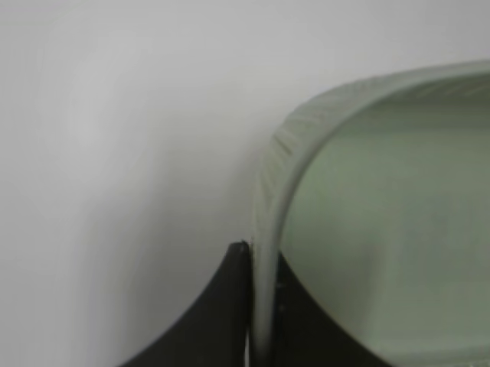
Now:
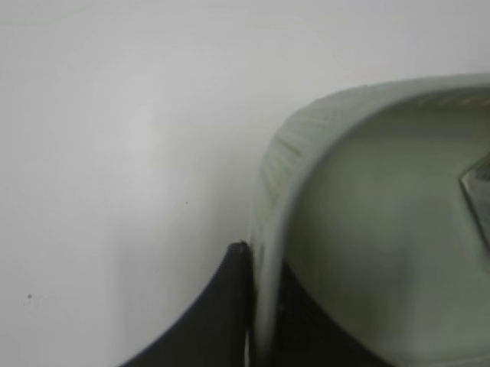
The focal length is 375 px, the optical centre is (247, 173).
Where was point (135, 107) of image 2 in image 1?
[130, 106]
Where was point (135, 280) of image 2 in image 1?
[105, 260]
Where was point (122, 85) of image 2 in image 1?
[121, 84]
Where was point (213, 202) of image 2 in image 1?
[187, 203]
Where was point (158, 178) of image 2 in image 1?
[141, 174]
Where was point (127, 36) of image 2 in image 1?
[133, 39]
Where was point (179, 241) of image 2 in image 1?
[151, 232]
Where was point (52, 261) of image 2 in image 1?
[30, 234]
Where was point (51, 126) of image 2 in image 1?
[47, 110]
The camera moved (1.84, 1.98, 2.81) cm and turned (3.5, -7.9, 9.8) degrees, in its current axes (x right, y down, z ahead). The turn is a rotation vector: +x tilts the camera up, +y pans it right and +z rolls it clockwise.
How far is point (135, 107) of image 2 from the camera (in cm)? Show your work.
Match in image 1: (130, 106)
Lens distortion: small
Without the rotation = (130, 106) rotated by (-3.5, 7.9, -9.8) degrees = (178, 147)
Shift in x = 178 − 135 = 43 px
Pixels from centre = 178 − 247 = -69 px
Depth = (focal length × move right − pixels from centre × move ahead) ÷ shift = (375 × 1.84 − (-69) × 2.81) ÷ 43 = (690 − (-193.89)) ÷ 43 = 883.89 ÷ 43 = 20.6 cm
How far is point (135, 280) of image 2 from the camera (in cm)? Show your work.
Match in image 1: (105, 260)
Lens distortion: small
Without the rotation = (105, 260) rotated by (-3.5, 7.9, -9.8) degrees = (178, 299)
Shift in x = 178 − 135 = 43 px
Pixels from centre = 178 − 247 = -69 px
Depth = (focal length × move right − pixels from centre × move ahead) ÷ shift = (375 × 1.84 − (-69) × 2.81) ÷ 43 = (690 − (-193.89)) ÷ 43 = 883.89 ÷ 43 = 20.6 cm
